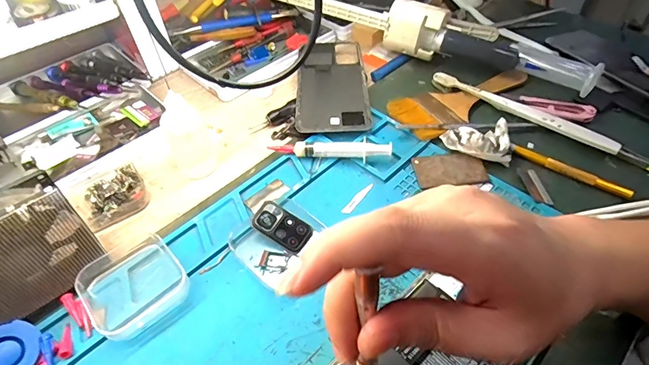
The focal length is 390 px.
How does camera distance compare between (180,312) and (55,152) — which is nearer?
(180,312)

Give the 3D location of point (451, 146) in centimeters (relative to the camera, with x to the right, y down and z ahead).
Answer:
(12.0, -3.4, 37.0)

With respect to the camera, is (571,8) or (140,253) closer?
(140,253)

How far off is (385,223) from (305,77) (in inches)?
13.02

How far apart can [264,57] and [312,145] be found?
0.191m

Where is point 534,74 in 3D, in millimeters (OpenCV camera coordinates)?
(230, -119, 433)

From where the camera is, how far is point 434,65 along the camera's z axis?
0.465 meters

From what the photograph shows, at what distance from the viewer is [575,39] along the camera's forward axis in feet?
1.559

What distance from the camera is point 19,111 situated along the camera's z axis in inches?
16.42

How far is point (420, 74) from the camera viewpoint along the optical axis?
458mm

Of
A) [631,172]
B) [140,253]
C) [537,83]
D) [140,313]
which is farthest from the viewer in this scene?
[537,83]

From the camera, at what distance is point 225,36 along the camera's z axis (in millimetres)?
491

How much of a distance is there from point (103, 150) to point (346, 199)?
0.244 meters

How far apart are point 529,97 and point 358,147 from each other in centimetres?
20.1

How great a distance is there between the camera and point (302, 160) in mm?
365

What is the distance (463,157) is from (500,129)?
0.140 ft

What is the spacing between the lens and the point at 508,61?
0.432 metres

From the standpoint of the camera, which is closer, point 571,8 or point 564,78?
point 564,78

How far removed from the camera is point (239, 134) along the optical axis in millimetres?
405

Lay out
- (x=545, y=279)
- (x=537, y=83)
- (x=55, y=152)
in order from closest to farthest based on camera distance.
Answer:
(x=545, y=279) < (x=55, y=152) < (x=537, y=83)

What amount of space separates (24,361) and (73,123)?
24.9 centimetres

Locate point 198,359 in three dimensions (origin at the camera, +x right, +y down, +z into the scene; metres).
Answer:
(-0.081, 0.114, 0.254)

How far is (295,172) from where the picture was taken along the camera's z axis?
35.7 centimetres
